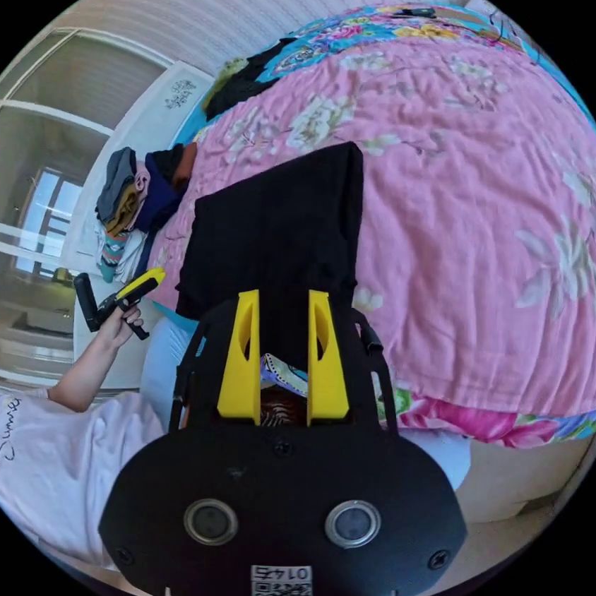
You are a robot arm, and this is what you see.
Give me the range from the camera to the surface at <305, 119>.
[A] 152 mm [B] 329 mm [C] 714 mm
B
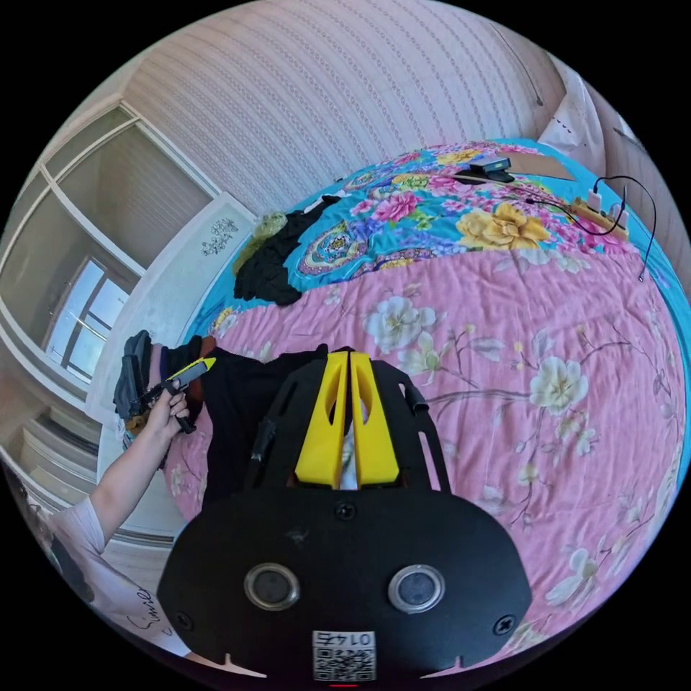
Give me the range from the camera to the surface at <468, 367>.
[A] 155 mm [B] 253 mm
B
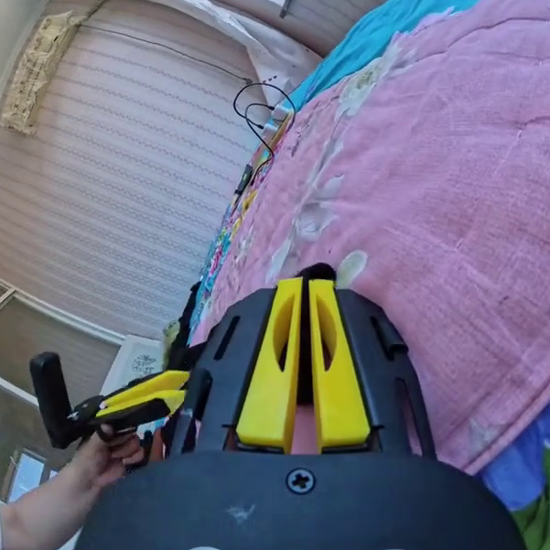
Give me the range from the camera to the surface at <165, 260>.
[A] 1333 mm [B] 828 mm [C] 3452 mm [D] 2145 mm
D
